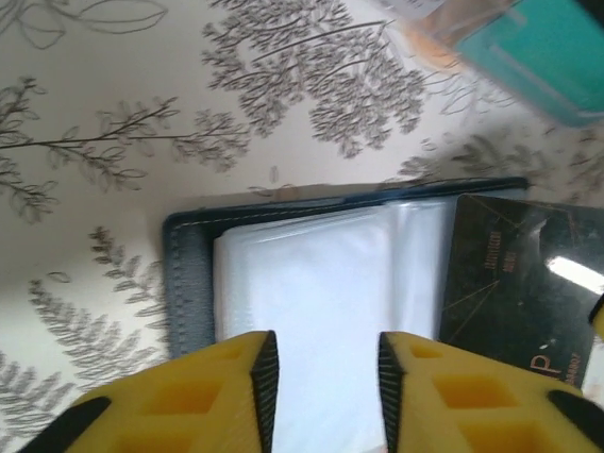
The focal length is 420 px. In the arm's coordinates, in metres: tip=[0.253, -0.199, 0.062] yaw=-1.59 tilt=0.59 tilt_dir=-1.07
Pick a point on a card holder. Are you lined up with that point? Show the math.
Card holder: at (190, 232)
Spot straight below the gripper: (257, 286)
Offset right in the picture ~ -0.019 m
Offset up in the picture ~ 0.021 m
Picture right, in the arm's axes = (cos(yaw), sin(yaw)) = (cos(-1.59), sin(-1.59)) = (-0.019, -1.000)
Picture up, in the arm's axes = (-sin(yaw), cos(yaw)) = (1.000, -0.019)
Move = offset right * picture right + offset up * picture up = -0.019 * (-0.019, -1.000) + 0.021 * (1.000, -0.019) = (0.021, 0.019) m
Goal = tip + move = (0.253, -0.199) + (0.021, 0.019) = (0.274, -0.180) m
Distance to move = sqrt(0.021**2 + 0.019**2) = 0.028 m
Lined up (within 0.02 m)? 0.028 >= 0.02, so no
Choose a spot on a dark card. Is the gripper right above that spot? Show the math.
Dark card: at (531, 264)
Spot straight below the gripper: (257, 286)
Offset right in the picture ~ 0.093 m
Offset up in the picture ~ 0.000 m
Picture right, in the arm's axes = (cos(yaw), sin(yaw)) = (cos(-1.59), sin(-1.59)) = (-0.019, -1.000)
Picture up, in the arm's axes = (-sin(yaw), cos(yaw)) = (1.000, -0.019)
Move = offset right * picture right + offset up * picture up = 0.093 * (-0.019, -1.000) + 0.000 * (1.000, -0.019) = (-0.002, -0.093) m
Goal = tip + move = (0.253, -0.199) + (-0.002, -0.093) = (0.251, -0.292) m
Distance to move = sqrt((-0.002)**2 + (-0.093)**2) = 0.093 m
Lined up (within 0.02 m)? 0.093 >= 0.02, so no
